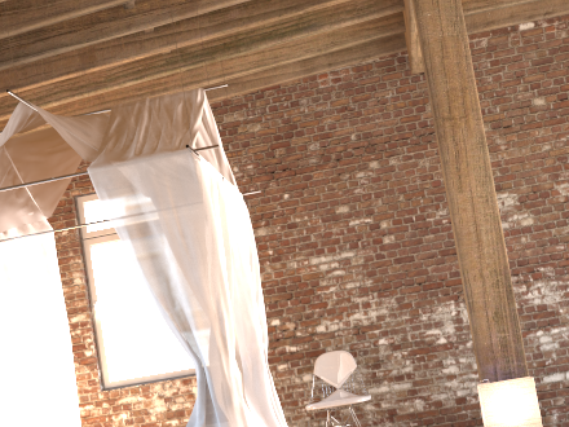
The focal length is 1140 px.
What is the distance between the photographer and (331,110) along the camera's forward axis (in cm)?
1015

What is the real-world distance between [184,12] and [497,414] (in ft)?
11.2

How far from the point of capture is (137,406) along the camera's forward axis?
1001cm

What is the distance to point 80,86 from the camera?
916 cm

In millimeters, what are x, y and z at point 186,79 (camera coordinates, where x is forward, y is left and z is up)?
(9673, 832, 1122)

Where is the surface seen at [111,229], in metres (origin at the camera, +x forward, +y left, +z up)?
(10.32, 1.57, -0.15)

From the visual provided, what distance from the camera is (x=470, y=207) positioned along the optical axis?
7.28m

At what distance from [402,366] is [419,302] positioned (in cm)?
57

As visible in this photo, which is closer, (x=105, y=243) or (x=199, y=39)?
(x=199, y=39)

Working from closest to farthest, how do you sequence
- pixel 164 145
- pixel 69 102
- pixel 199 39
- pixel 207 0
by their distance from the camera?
pixel 164 145, pixel 207 0, pixel 199 39, pixel 69 102

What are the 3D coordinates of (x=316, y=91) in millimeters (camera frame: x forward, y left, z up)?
(10183, -266, 1068)

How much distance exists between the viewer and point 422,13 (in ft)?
24.5

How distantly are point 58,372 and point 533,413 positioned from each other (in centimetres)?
356

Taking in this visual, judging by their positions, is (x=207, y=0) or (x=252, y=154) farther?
(x=252, y=154)

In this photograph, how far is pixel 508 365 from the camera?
23.4 feet

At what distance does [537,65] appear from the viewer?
999 cm

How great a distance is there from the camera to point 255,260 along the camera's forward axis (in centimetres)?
821

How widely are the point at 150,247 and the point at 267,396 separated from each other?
1.75 meters

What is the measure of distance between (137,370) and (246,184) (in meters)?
1.93

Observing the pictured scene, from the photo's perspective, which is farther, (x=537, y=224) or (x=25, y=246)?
(x=537, y=224)

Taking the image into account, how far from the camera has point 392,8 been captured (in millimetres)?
8938

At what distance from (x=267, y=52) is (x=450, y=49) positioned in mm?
2520

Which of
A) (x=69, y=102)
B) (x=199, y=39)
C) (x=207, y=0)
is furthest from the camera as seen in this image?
(x=69, y=102)
